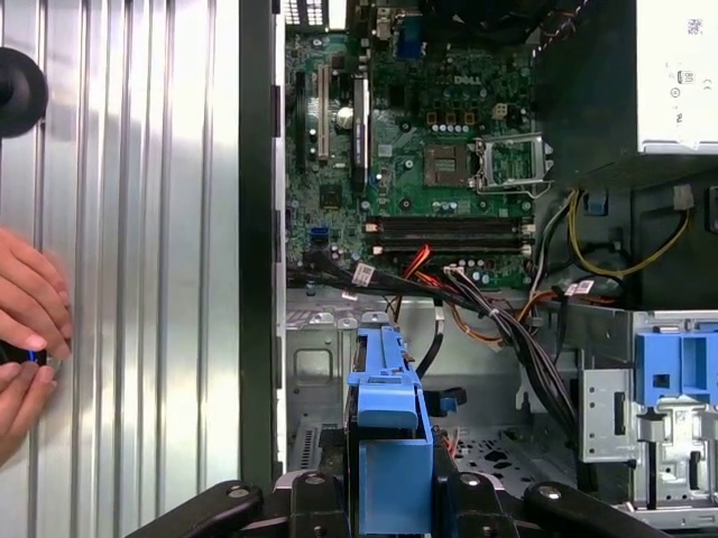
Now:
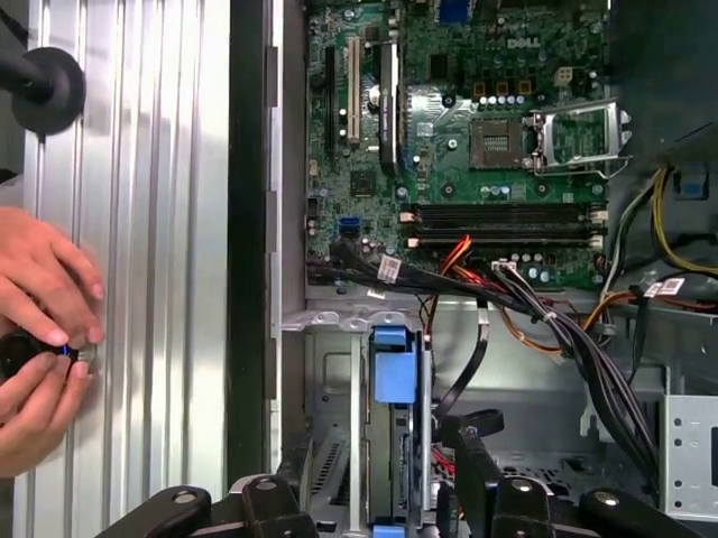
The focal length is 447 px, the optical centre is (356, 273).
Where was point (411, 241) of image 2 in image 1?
[375, 249]
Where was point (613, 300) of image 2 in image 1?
[539, 298]
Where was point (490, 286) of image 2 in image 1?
[445, 288]
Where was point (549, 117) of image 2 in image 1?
[488, 144]
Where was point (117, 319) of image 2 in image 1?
[85, 324]
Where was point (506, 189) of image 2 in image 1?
[454, 205]
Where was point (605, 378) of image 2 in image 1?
[537, 361]
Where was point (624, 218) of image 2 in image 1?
[547, 230]
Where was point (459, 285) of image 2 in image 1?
[421, 287]
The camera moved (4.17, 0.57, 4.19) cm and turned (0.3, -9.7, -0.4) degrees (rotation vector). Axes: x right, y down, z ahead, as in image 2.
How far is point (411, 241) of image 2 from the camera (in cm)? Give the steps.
Same point in image 1: (375, 249)
Lens distortion: small
With the camera's turn undone = (375, 249) rotated by (-0.3, 9.7, 0.4) degrees = (452, 251)
Disparity in x = 452 - 411 = 41 px
Pixels from centre = 452 - 356 = 96 px
Depth = (focal length · move right - pixels from centre · move ahead) / disparity = (447 · 4.17 - 96 · 4.19) / 41 = (1863.99 - 402.24) / 41 = 1461.75 / 41 = 35.7 cm
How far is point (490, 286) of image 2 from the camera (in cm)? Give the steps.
Same point in image 1: (445, 288)
Lens distortion: small
With the camera's turn undone = (445, 288) rotated by (-0.3, 9.7, 0.4) degrees = (527, 292)
Disparity in x = 527 - 490 = 37 px
Pixels from centre = 527 - 356 = 171 px
Depth = (focal length · move right - pixels from centre · move ahead) / disparity = (447 · 4.17 - 171 · 4.19) / 37 = (1863.99 - 716.49) / 37 = 1147.5 / 37 = 31.0 cm
